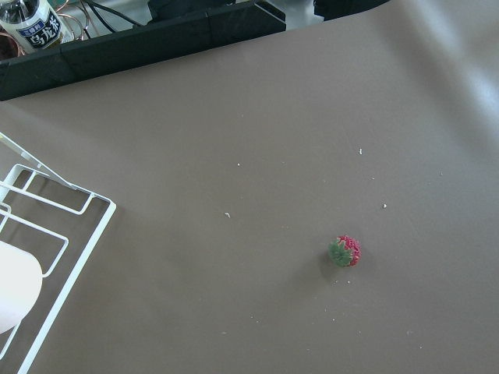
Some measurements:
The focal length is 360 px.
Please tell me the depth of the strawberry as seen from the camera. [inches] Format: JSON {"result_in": 14.3}
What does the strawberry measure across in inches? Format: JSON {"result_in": 1.2}
